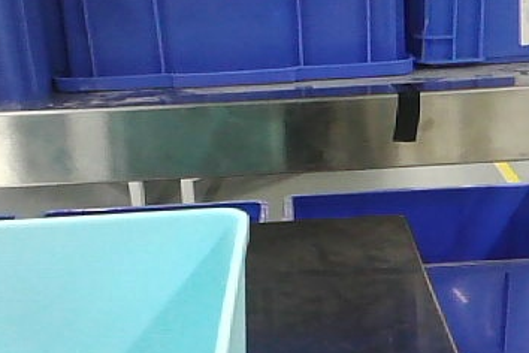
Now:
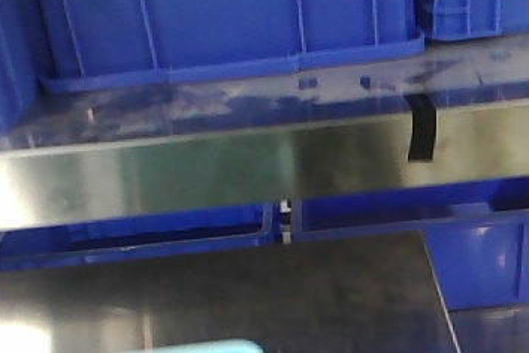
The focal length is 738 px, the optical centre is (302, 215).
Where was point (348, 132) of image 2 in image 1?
[338, 110]
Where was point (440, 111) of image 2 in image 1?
[423, 93]
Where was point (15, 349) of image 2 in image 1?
hidden
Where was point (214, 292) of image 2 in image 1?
hidden
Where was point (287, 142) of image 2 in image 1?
[280, 116]
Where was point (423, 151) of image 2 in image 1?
[407, 132]
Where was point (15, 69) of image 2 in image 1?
[34, 57]
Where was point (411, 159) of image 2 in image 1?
[396, 139]
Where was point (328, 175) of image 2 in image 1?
[317, 152]
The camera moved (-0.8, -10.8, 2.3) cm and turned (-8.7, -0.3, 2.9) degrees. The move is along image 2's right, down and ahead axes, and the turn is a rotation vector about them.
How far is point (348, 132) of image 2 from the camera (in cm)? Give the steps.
In image 1: (338, 110)
Lens distortion: small
With the camera's turn undone = (338, 110) rotated by (8.7, 0.3, -2.9) degrees = (335, -10)
Parallax in y = -10 - 132 = -142 px
Pixels from centre = -10 - 215 = -225 px
Depth = (focal length * move down - pixels from centre * move ahead) / parallax = (738 * (-10.8) - (-225) * 2.3) / (-142) = (-7970.4 - (-517.5)) / (-142) = -7452.9 / (-142) = 52.5 cm
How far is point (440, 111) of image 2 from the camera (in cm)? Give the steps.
In image 1: (423, 93)
Lens distortion: small
With the camera's turn undone = (423, 93) rotated by (8.7, 0.3, -2.9) degrees = (422, -33)
Parallax in y = -33 - 111 = -144 px
Pixels from centre = -33 - 215 = -248 px
Depth = (focal length * move down - pixels from centre * move ahead) / parallax = (738 * (-10.8) - (-248) * 2.3) / (-144) = (-7970.4 - (-570.4)) / (-144) = -7400 / (-144) = 51.4 cm
